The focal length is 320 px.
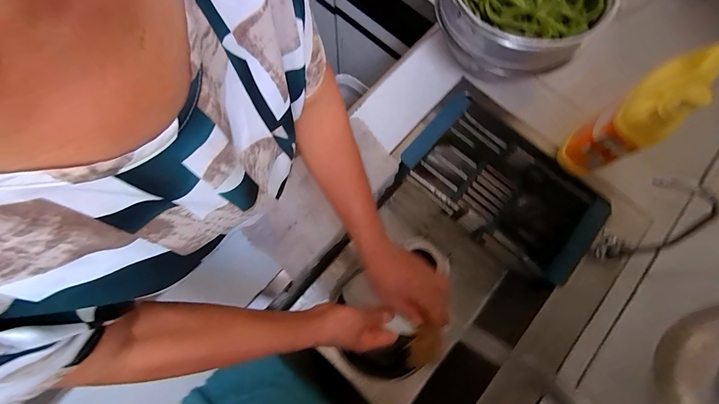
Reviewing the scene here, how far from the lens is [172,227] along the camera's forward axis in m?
0.219

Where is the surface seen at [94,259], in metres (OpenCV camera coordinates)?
(-0.152, 0.033, 0.183)

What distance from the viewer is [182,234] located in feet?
0.755

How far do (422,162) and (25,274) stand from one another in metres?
0.624

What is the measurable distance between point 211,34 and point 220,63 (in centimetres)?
1.8

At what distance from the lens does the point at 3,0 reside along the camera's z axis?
11.3cm

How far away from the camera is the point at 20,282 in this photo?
157 mm

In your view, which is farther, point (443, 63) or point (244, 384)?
point (443, 63)

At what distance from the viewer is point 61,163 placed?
0.478 ft

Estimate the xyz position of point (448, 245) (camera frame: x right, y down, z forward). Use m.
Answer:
(0.242, 0.119, 0.867)

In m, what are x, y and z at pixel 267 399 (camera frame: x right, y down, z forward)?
(-0.142, 0.306, 0.496)

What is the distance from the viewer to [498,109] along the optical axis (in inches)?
26.04

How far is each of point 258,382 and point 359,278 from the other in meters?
0.227

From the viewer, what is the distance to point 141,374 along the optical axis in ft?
1.028

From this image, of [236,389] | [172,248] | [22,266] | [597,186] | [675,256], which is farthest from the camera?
[597,186]

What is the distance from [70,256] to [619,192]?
77.4 cm

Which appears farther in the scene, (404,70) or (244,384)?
(404,70)

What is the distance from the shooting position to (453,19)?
546 mm

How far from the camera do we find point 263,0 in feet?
0.683

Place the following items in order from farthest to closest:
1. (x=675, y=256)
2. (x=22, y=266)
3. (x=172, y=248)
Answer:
(x=675, y=256)
(x=172, y=248)
(x=22, y=266)

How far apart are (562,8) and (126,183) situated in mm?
656

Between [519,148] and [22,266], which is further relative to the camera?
[519,148]

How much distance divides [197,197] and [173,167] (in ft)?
0.100
